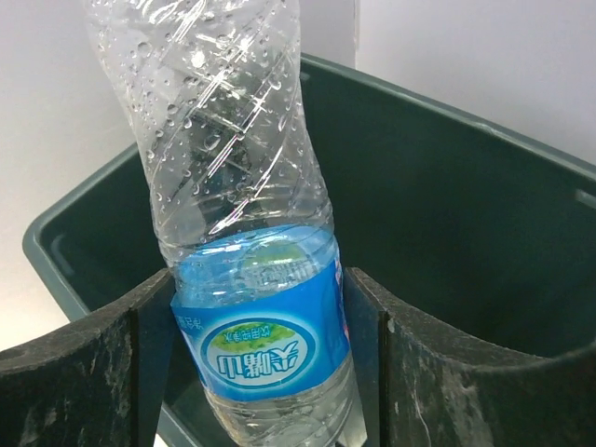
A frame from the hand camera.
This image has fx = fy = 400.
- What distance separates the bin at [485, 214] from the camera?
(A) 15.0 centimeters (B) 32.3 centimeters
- (B)
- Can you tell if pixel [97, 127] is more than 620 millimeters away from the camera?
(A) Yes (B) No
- (B)
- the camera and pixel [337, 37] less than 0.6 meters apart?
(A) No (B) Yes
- (B)
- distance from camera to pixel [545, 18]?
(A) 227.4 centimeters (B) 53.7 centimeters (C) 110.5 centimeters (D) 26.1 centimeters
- (D)
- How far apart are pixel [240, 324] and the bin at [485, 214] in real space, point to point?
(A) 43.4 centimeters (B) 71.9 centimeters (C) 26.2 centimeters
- (C)
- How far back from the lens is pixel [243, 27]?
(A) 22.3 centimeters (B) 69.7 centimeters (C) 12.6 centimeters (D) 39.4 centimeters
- (C)
